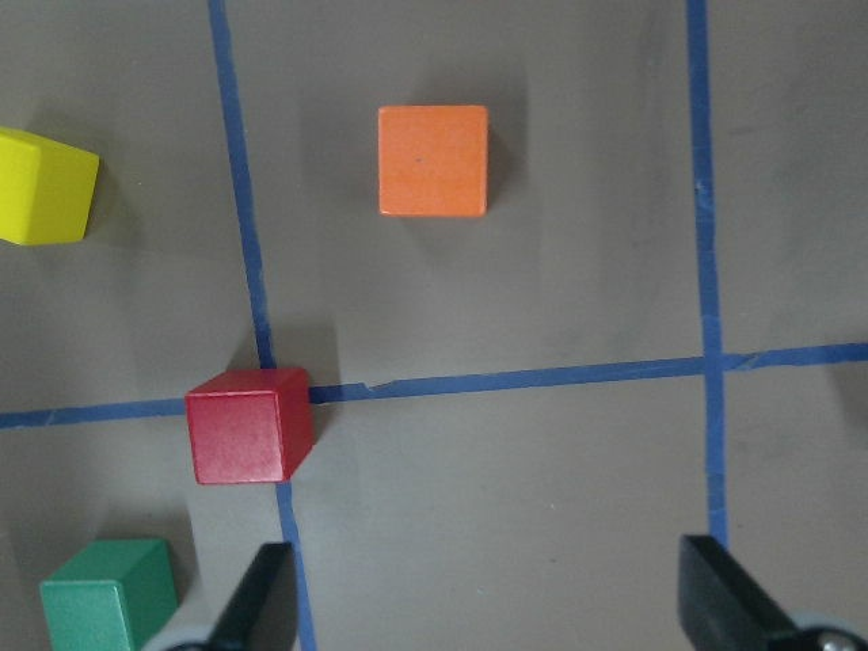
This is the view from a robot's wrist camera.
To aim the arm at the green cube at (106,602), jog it 18.9 cm to the left and 11.0 cm down.
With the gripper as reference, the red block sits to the left.
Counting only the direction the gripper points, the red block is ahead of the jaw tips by 15.2 cm.
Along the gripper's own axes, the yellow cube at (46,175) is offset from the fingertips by 20.3 cm to the left, 11.4 cm up and 16.0 cm forward.
